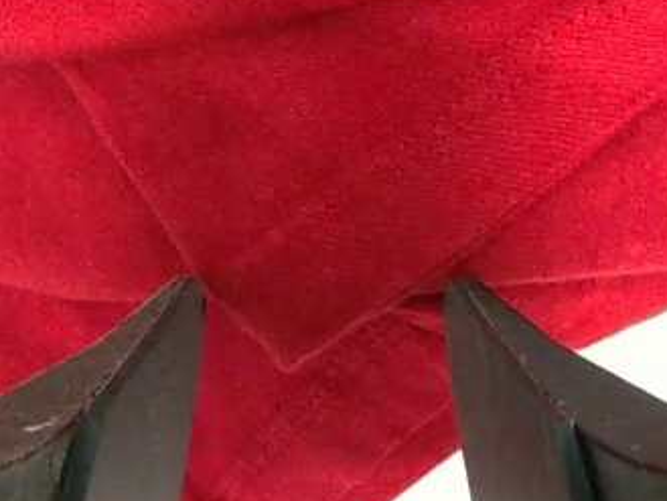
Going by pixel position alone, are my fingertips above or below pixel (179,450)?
Above.
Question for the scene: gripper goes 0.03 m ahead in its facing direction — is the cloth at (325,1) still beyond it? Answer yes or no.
No.
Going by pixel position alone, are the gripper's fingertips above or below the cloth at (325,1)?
Below.
